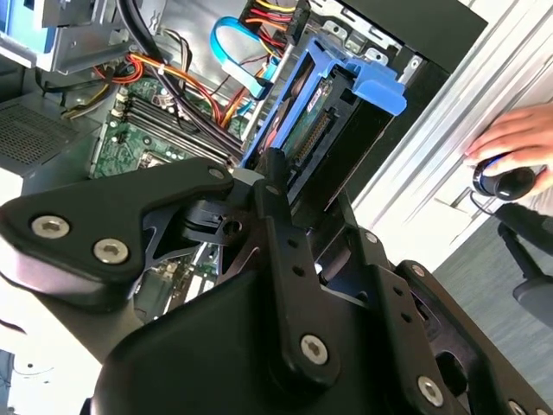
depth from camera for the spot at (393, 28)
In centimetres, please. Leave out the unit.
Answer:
21.8
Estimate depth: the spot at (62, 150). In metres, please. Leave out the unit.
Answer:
0.355
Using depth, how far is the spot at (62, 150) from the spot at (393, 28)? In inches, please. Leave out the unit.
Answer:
13.2
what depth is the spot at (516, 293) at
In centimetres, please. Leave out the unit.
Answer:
70.1
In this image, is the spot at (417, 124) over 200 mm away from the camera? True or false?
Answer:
True
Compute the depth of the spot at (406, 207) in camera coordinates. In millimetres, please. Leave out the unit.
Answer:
484
